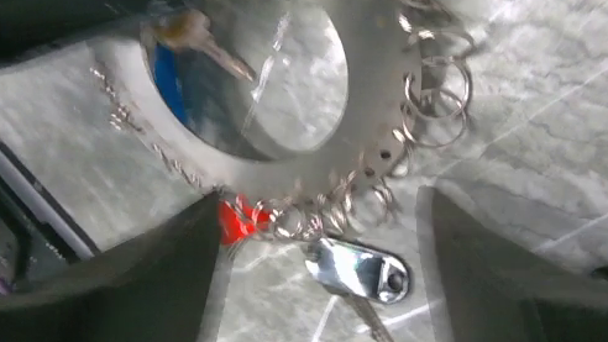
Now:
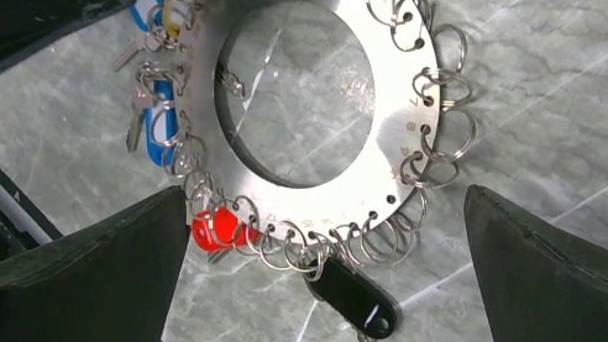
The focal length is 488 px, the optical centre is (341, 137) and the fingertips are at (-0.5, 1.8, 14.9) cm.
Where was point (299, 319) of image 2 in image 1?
[315, 319]
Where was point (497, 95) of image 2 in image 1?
[527, 83]
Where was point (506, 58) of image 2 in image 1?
[537, 41]
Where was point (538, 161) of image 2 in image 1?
[574, 157]
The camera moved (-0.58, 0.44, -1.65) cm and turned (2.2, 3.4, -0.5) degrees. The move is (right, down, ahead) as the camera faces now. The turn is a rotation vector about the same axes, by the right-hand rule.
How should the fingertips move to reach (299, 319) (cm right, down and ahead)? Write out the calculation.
In image 1: (315, 319)
Lens distortion: small
Corrected for the turn = (315, 319) rotated by (-2.2, -3.4, 0.5) degrees = (283, 341)
Shift in y = 341 - 319 = 22 px
Pixels from centre = 341 - 137 = 204 px
Depth = (focal length * move down - pixels from centre * move ahead) / shift = (488 * 0.44 - 204 * (-1.65)) / 22 = (214.72 - (-336.6)) / 22 = 551.32 / 22 = 25.1 cm
Right of the camera = (x - centre x) * depth / focal length = (299 - 341) * 25.1 / 488 = -2.2 cm
Down from the camera = (y - centre y) * depth / focal length = (319 - 137) * 25.1 / 488 = 9.4 cm
From the fingertips = (right, down, depth) - fingertips = (-2.2, 9.4, 25.1) - (-0.5, 1.8, 14.9) = (-1.7, 7.6, 10.2) cm
Between the fingers? no
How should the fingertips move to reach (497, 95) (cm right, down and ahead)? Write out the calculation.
In image 1: (527, 83)
Lens distortion: small
Corrected for the turn = (527, 83) rotated by (-2.2, -3.4, 0.5) degrees = (494, 104)
Shift in y = 104 - 95 = 9 px, too small to triangulate
Depth ≈ 18.2 cm
Right of the camera = (x - centre x) * depth / focal length = (497 - 341) * 18.2 / 488 = 5.8 cm
Down from the camera = (y - centre y) * depth / focal length = (95 - 137) * 18.2 / 488 = -1.6 cm
From the fingertips = (right, down, depth) - fingertips = (5.8, -1.6, 18.2) - (-0.5, 1.8, 14.9) = (6.3, -3.4, 3.3) cm
Between the fingers? no
